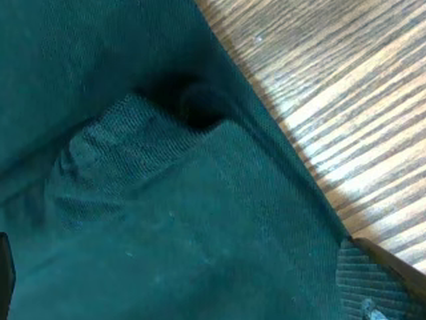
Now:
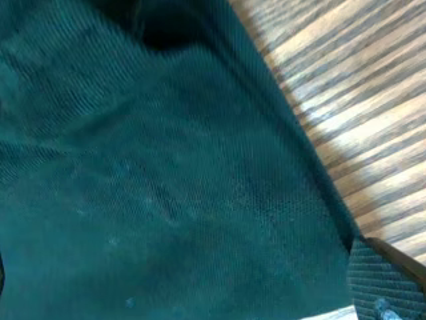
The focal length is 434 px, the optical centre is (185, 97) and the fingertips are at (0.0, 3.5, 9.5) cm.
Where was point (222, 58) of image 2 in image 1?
[246, 126]
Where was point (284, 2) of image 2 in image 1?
[292, 82]
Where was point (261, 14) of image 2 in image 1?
[275, 91]
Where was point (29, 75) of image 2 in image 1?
[104, 150]
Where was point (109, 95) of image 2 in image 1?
[163, 162]
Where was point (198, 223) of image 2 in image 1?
[231, 260]
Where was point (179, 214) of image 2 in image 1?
[214, 253]
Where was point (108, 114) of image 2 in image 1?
[159, 174]
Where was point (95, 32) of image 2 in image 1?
[155, 120]
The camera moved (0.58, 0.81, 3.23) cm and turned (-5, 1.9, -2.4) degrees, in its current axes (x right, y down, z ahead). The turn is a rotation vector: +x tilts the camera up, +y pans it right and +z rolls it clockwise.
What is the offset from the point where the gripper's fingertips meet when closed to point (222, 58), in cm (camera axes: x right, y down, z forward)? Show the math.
Same point in image 1: (246, 126)
Lens distortion: small
With the camera's turn undone = (246, 126) rotated by (5, -1.9, 2.4) degrees = (231, 90)
Parallax in y = 90 − 58 = 32 px
Pixels from centre = 90 − 97 = -7 px
Depth = (focal length × move down − pixels from centre × move ahead) / parallax = (434 × 0.81 − (-7) × 3.23) / 32 = (351.54 − (-22.61)) / 32 = 374.15 / 32 = 11.7 cm
Right of the camera = (x − centre x) × depth / focal length = (222 − 185) × 11.7 / 434 = 1.0 cm
Down from the camera = (y − centre y) × depth / focal length = (58 − 97) × 11.7 / 434 = -1.1 cm
Offset = (right, down, depth) − fingertips = (1.0, -1.1, 11.7) − (0.0, 3.5, 9.5) = (1.0, -4.6, 2.2) cm
Is that point where the fingertips would close? no
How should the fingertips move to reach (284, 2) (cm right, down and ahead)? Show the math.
Same point in image 1: (292, 82)
Lens distortion: small
With the camera's turn undone = (292, 82) rotated by (5, -1.9, 2.4) degrees = (279, 48)
Parallax in y = 48 − 2 = 46 px
Pixels from centre = 48 − 97 = -49 px
Depth = (focal length × move down − pixels from centre × move ahead) / parallax = (434 × 0.81 − (-49) × 3.23) / 46 = (351.54 − (-158.27)) / 46 = 509.81 / 46 = 11.1 cm
Right of the camera = (x − centre x) × depth / focal length = (284 − 185) × 11.1 / 434 = 2.5 cm
Down from the camera = (y − centre y) × depth / focal length = (2 − 97) × 11.1 / 434 = -2.4 cm
Offset = (right, down, depth) − fingertips = (2.5, -2.4, 11.1) − (0.0, 3.5, 9.5) = (2.5, -5.9, 1.6) cm
Is that point where the fingertips would close? no
